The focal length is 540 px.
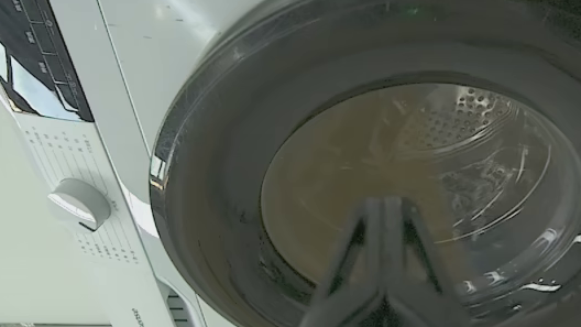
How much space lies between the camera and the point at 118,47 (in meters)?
0.46

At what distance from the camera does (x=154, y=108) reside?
0.49 metres

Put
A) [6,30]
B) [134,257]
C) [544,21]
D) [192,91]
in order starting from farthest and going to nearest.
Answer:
[134,257], [6,30], [192,91], [544,21]

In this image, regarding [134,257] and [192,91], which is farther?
[134,257]

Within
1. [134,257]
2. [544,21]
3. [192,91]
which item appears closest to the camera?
[544,21]

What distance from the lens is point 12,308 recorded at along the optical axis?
171.8 cm

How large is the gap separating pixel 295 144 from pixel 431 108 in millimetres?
133

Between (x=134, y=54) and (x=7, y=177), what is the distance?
1.08 meters

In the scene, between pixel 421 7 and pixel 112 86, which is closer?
pixel 421 7

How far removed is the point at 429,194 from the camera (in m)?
0.56

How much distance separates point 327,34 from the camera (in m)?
0.36

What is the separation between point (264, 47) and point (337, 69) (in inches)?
2.16

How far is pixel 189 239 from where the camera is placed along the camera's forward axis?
1.680ft

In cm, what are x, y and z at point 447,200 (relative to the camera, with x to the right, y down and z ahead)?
(16.7, 4.0, 56.9)

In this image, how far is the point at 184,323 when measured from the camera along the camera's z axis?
683 mm

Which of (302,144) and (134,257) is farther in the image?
(134,257)

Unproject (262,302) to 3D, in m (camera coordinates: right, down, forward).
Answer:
(-0.030, 0.147, 0.580)

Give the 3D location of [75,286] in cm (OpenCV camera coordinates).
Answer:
(-59.4, 34.6, 160.7)

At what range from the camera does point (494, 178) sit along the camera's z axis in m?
0.55

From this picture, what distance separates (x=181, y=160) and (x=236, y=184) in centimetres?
6.0

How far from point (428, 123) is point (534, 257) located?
201mm

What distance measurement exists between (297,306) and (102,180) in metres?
0.23

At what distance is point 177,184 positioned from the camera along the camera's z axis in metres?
0.46
